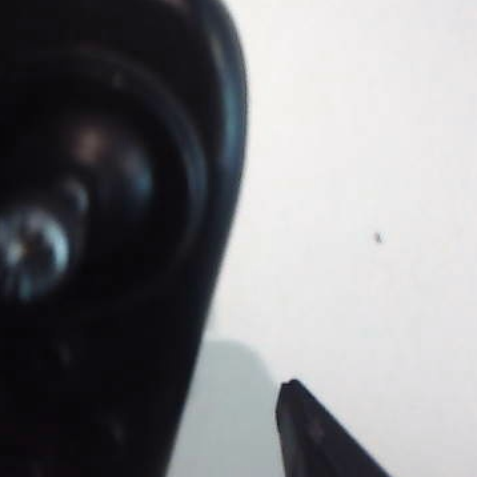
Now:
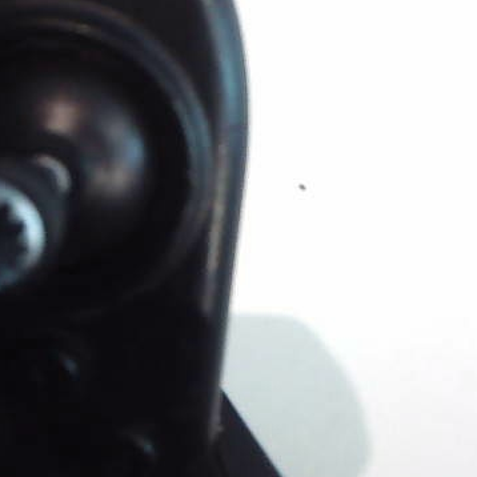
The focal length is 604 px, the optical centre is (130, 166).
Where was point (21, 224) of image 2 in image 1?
moved
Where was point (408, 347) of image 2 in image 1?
[421, 416]
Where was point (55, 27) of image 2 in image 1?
moved
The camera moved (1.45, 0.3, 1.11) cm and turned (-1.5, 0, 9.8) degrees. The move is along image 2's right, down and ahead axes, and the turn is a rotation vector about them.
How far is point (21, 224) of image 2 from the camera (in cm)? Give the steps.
Match in image 1: it moved, so can't triangulate
Estimated depth ≈ 6.1 cm
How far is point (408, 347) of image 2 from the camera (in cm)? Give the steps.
Match in image 1: (421, 416)
Lens distortion: small
With the camera's turn undone = (421, 416) rotated by (1.5, 0, -9.8) degrees = (455, 345)
Parallax in x = 455 - 408 = 47 px
Pixels from centre = 455 - 130 = 325 px
Depth = (focal length · move right - pixels from centre · move ahead) / parallax = (604 · 1.45 - 325 · 1.11) / 47 = (875.8 - 360.75) / 47 = 515.05 / 47 = 11.0 cm
